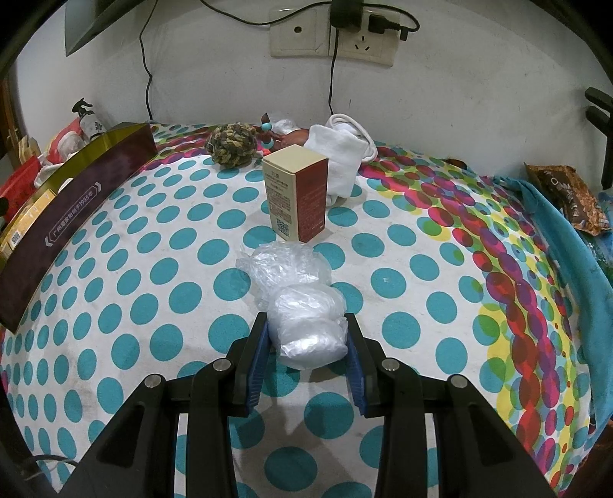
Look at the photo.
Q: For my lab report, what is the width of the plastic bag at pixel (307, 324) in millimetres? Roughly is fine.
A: I'd say 35 millimetres.
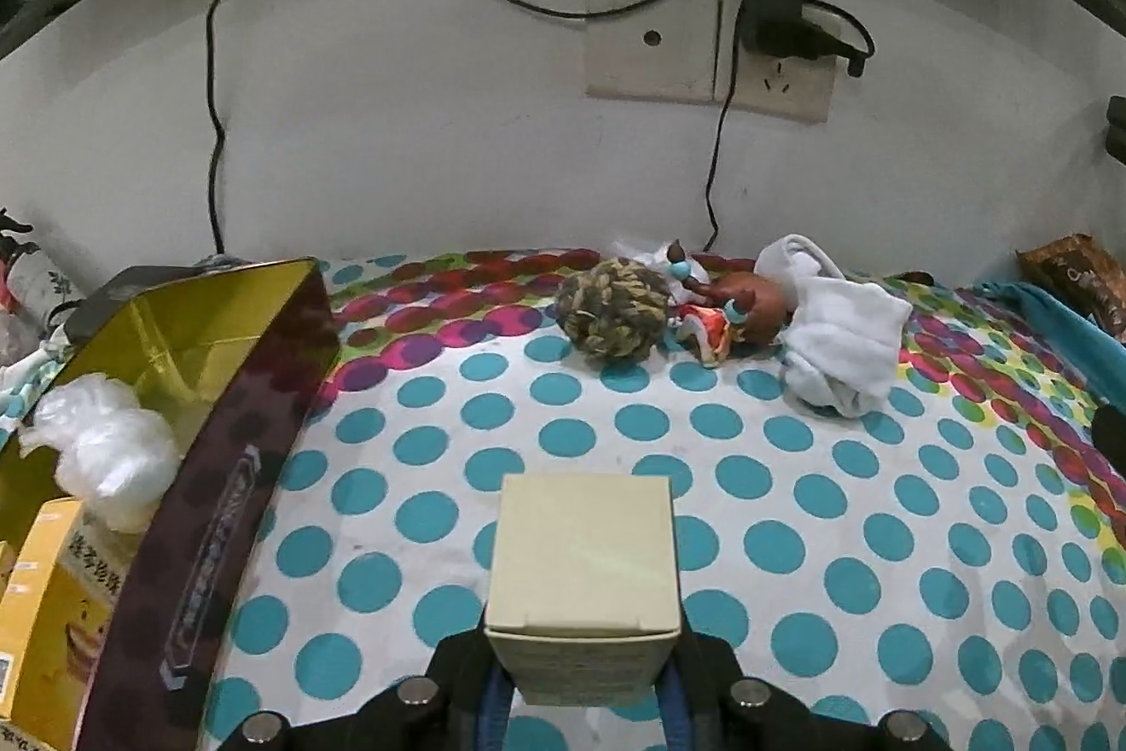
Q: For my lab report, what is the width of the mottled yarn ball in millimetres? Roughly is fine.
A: I'd say 52 millimetres.
